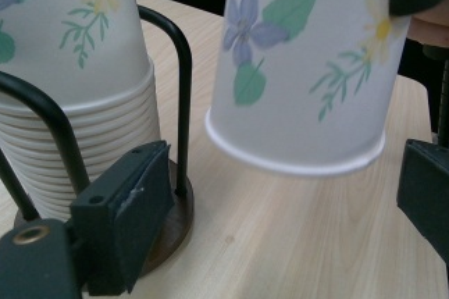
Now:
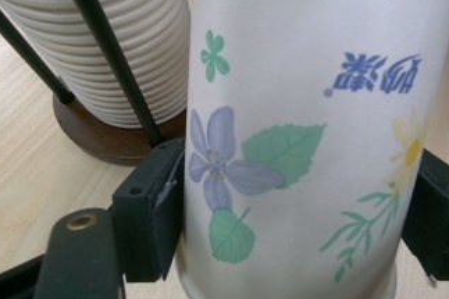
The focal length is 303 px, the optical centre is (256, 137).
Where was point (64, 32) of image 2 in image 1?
[44, 165]
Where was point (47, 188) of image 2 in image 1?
out of view
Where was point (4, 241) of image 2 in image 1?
out of view
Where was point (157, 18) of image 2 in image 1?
hidden
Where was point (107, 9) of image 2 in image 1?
[86, 150]
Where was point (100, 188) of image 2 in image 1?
out of view
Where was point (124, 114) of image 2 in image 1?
hidden
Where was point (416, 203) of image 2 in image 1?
on the gripper
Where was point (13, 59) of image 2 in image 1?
out of view
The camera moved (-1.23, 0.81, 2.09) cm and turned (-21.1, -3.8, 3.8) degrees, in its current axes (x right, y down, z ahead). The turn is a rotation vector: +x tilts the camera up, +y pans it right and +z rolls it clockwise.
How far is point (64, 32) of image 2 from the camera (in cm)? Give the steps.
Match in image 1: (44, 165)
Lens distortion: small
With the camera's turn undone = (44, 165) rotated by (21.1, 3.8, -3.8) degrees = (66, 66)
Parallax in y = 66 - 32 = 34 px
Pixels from centre = 66 - 137 = -71 px
Depth = (focal length * move down - pixels from centre * move ahead) / parallax = (303 * 0.81 - (-71) * 2.09) / 34 = (245.43 - (-148.39)) / 34 = 393.82 / 34 = 11.6 cm
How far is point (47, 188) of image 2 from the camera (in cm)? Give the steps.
Match in image 1: out of view, so can't triangulate
Estimated depth: about 16.2 cm
